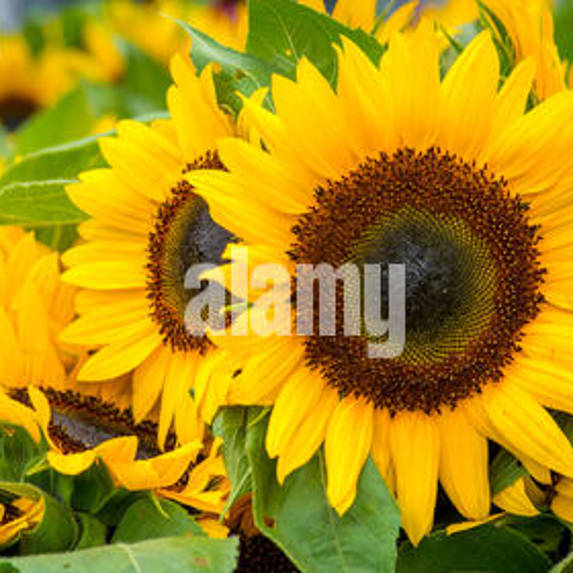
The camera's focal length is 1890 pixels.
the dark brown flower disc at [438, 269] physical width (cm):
7.8
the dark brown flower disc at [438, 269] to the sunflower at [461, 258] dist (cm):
0.8
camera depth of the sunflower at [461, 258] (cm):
61.4
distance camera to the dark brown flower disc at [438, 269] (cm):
61.3
